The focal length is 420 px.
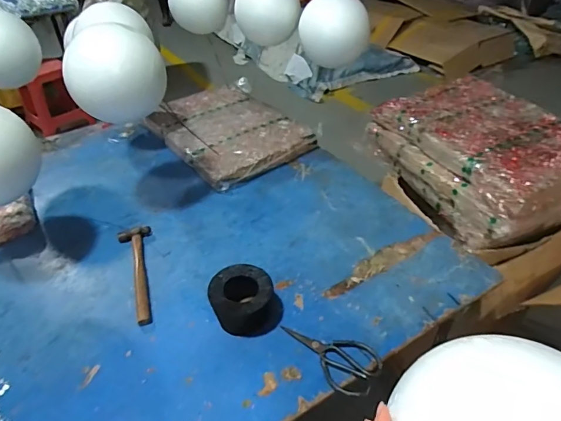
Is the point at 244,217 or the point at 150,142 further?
the point at 150,142

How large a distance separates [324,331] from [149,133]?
98.0 cm

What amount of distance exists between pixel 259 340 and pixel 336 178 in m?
0.56

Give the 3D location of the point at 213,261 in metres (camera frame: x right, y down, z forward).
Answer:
(-0.149, 0.113, 0.949)

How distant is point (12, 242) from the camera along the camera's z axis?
1.05 metres

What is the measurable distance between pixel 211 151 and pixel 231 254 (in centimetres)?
37.5

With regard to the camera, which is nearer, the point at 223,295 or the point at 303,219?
the point at 223,295

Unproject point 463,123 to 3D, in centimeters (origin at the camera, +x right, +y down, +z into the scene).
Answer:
(47.9, -22.7, 111.5)

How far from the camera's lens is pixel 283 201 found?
1.10 m

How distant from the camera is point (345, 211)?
1067mm

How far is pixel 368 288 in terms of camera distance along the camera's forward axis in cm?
86.4

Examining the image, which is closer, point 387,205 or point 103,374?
point 103,374

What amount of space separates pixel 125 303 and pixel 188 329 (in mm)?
151

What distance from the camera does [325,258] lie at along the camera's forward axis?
0.94m

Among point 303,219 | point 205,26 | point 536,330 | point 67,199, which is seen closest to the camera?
point 303,219

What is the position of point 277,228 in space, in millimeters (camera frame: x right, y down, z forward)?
(-7, 44, 1023)

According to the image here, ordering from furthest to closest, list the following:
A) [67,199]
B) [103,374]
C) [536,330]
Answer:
[536,330] > [67,199] > [103,374]

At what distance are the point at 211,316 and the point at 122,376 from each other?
0.18m

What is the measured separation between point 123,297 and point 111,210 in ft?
1.04

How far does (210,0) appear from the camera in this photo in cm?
149.0

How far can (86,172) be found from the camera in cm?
129.6

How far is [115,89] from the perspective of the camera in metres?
0.85

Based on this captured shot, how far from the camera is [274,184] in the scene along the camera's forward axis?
45.74 inches
